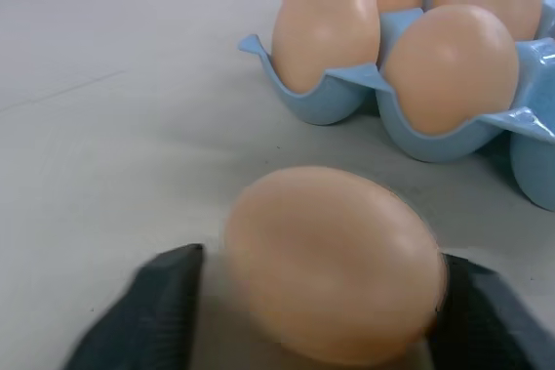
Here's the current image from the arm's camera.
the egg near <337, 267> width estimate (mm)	47
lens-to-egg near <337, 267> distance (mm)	71
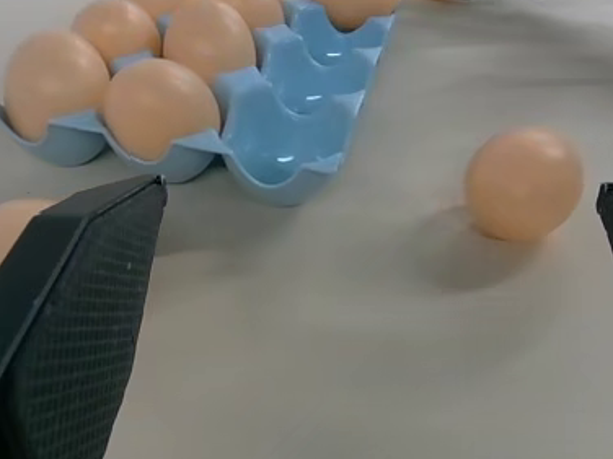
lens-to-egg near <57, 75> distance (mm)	242
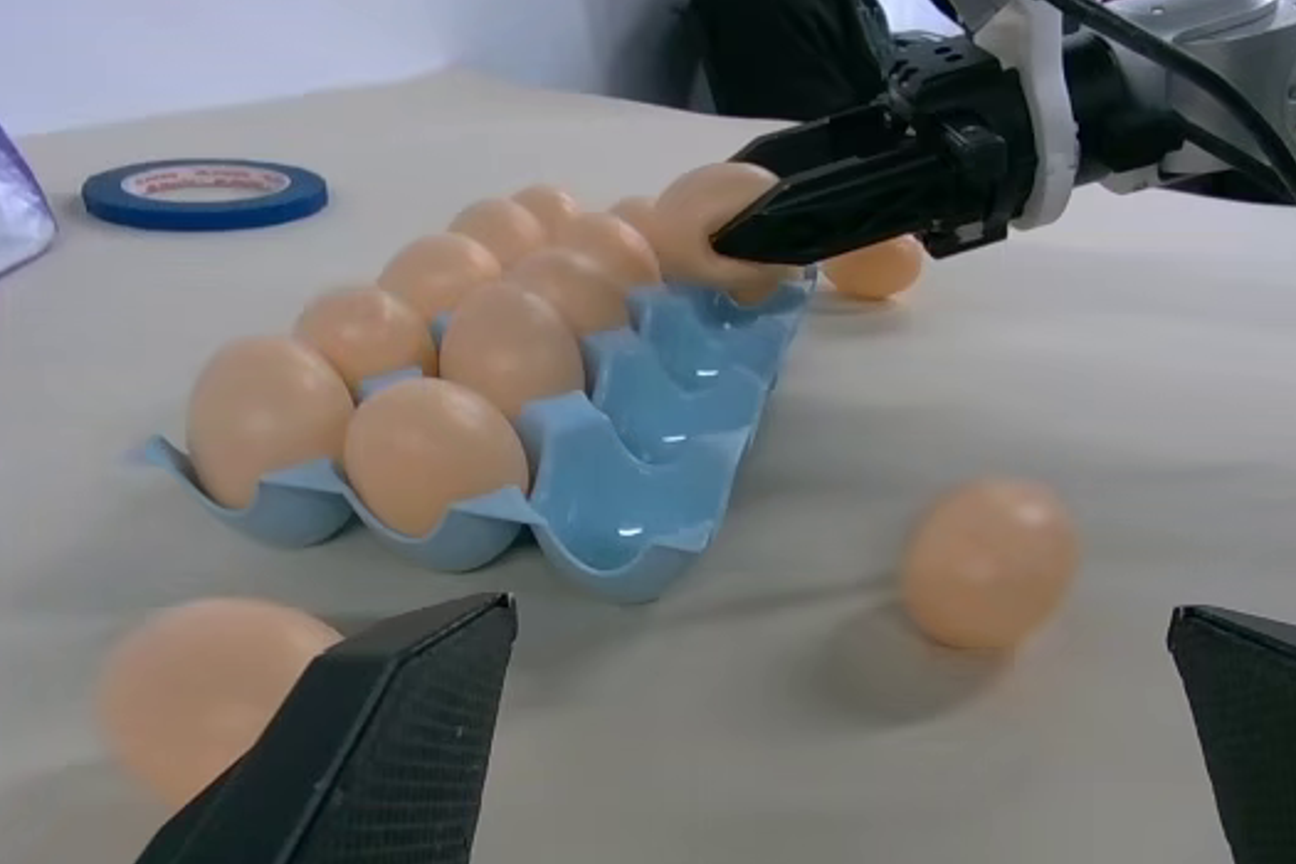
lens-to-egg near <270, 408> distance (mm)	236
